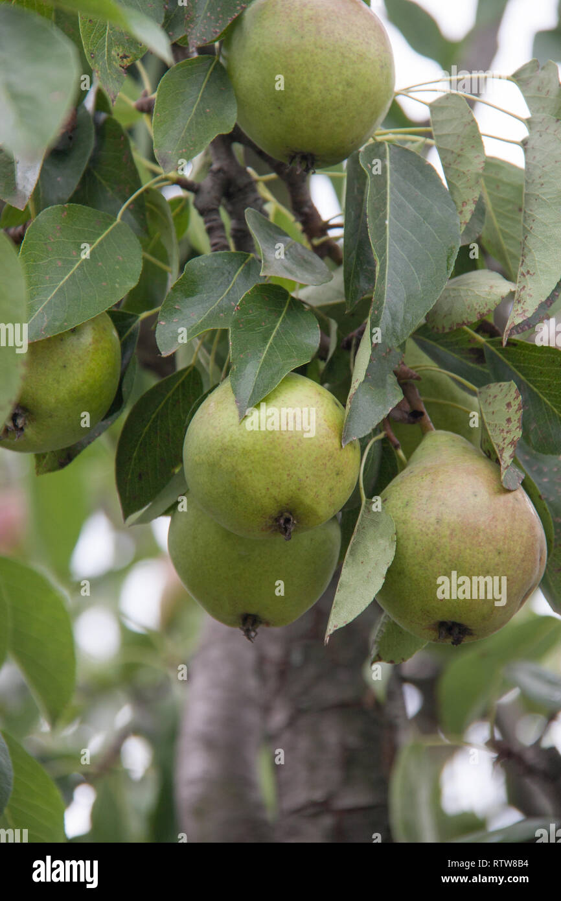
Checking: how far is the green leaf at (400, 272) from my camera right now (centimetres)? Reply in plain English.
Looking through the camera, the green leaf at (400, 272) is about 51.6 cm away.

Now determine: the green pear at (459, 544) or the spot at (68, 166), which is farther from the camera? Reply in plain English.
Between the green pear at (459, 544) and the spot at (68, 166), the greater distance from the camera belongs to the spot at (68, 166).

i need the depth for the spot at (437, 612)
(Unit: centimetres) Reply in plain English.
The camera's distance to the spot at (437, 612) comes out to 51.8 cm.

Estimate how far from the lens the spot at (449, 582) is. (Unit: centimetres) Reply in plain English.
The camera's distance to the spot at (449, 582) comes out to 51.0 cm.

What's the depth of the spot at (29, 140) in this frame (centimetres)? Reply in plain English.
In camera coordinates, the spot at (29, 140) has a depth of 40.4 cm.

